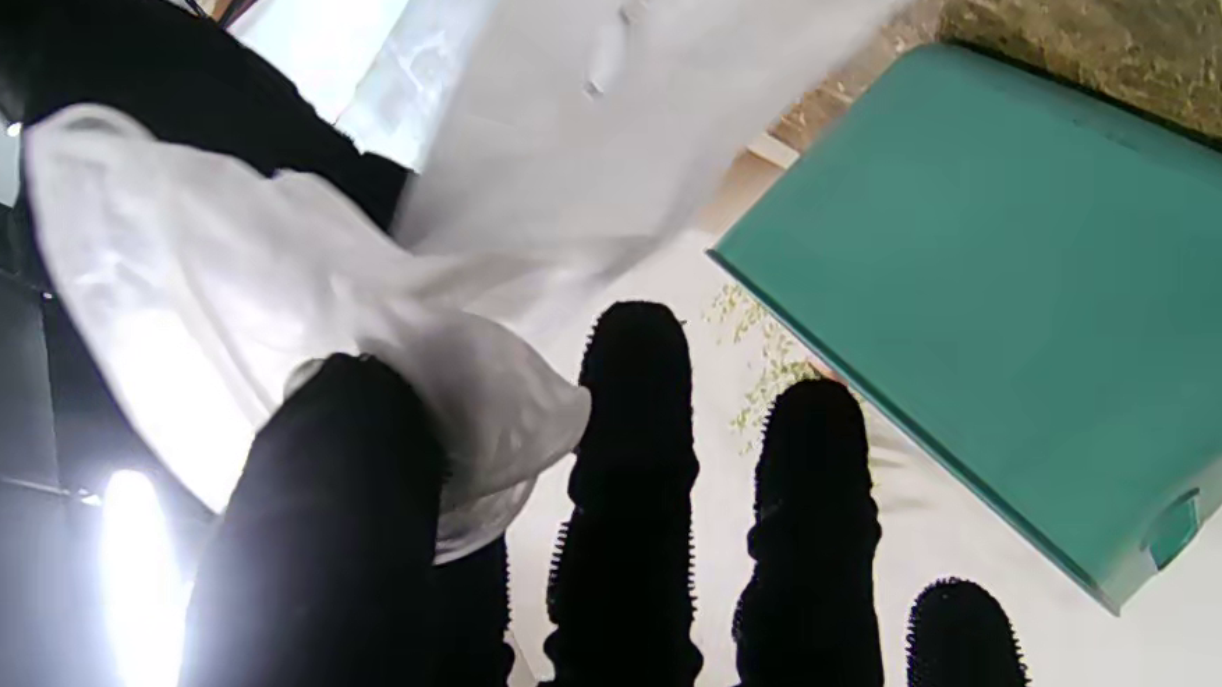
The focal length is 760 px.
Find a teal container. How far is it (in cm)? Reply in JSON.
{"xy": [1081, 296], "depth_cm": 27.7}
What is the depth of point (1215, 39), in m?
0.229
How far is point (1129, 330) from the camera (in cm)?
26.6
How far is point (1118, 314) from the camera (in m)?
0.269
